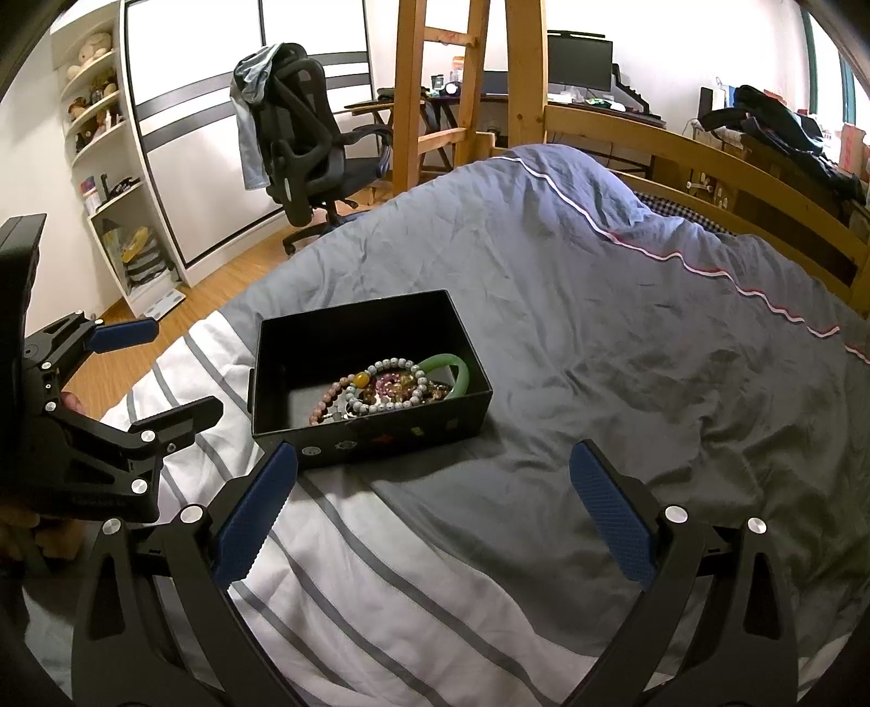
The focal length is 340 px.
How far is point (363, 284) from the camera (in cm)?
37.6
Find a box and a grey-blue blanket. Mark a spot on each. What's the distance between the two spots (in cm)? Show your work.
Box: at (306, 349), depth ≈ 30.5 cm
Grey-blue blanket: at (714, 398), depth ≈ 25.1 cm
Difference across the image ≈ 40.6 cm
Depth difference = 30.5 − 25.1 = 5.4 cm
Straight-line distance = √(difference across the image² + depth difference²) = √(40.6² + 5.4²) = 41.0 cm
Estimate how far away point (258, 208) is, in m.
1.810
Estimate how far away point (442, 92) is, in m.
1.387
